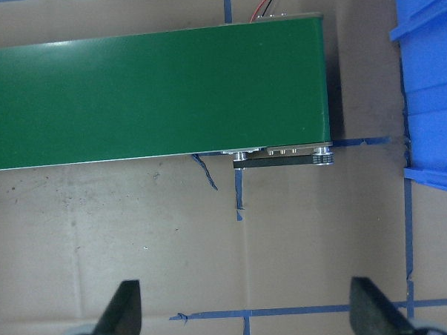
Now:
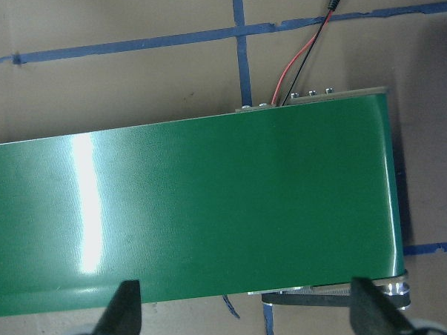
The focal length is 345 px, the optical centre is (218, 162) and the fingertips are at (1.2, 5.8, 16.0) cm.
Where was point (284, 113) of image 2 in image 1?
[251, 27]
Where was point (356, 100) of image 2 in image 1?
[301, 20]
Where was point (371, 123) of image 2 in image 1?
[310, 36]
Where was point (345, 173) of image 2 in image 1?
[292, 69]
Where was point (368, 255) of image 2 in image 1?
[305, 127]
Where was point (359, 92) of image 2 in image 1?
[303, 15]
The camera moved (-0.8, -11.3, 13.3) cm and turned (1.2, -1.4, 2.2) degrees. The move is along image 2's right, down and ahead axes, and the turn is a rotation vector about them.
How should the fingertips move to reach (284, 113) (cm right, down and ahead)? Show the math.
Same point in image 1: (251, 27)
Lens distortion: small
Corrected for the turn = (251, 27) rotated by (-1.2, 1.4, -2.2) degrees = (254, 34)
Disparity in y = 34 - 113 = -79 px
Pixels from centre = 34 - 162 = -128 px
Depth = (focal length * move down - pixels from centre * move ahead) / disparity = (345 * (-11.3) - (-128) * 13.3) / (-79) = (-3898.5 - (-1702.4)) / (-79) = -2196.1 / (-79) = 27.8 cm
Right of the camera = (x - centre x) * depth / focal length = (284 - 218) * 27.8 / 345 = 5.3 cm
Down from the camera = (y - centre y) * depth / focal length = (113 - 162) * 27.8 / 345 = -3.9 cm
Offset = (right, down, depth) - fingertips = (5.3, -3.9, 27.8) - (1.2, 5.8, 16.0) = (4.1, -9.7, 11.8) cm
Between the fingers? no
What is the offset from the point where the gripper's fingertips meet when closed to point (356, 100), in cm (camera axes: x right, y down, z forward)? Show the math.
Same point in image 1: (301, 20)
Lens distortion: small
Corrected for the turn = (301, 20) rotated by (-1.2, 1.4, -2.2) degrees = (304, 24)
Disparity in y = 24 - 100 = -76 px
Pixels from centre = 24 - 162 = -138 px
Depth = (focal length * move down - pixels from centre * move ahead) / disparity = (345 * (-11.3) - (-138) * 13.3) / (-76) = (-3898.5 - (-1835.4)) / (-76) = -2063.1 / (-76) = 27.1 cm
Right of the camera = (x - centre x) * depth / focal length = (356 - 218) * 27.1 / 345 = 10.8 cm
Down from the camera = (y - centre y) * depth / focal length = (100 - 162) * 27.1 / 345 = -4.9 cm
Offset = (right, down, depth) - fingertips = (10.8, -4.9, 27.1) - (1.2, 5.8, 16.0) = (9.6, -10.7, 11.1) cm
Between the fingers? no
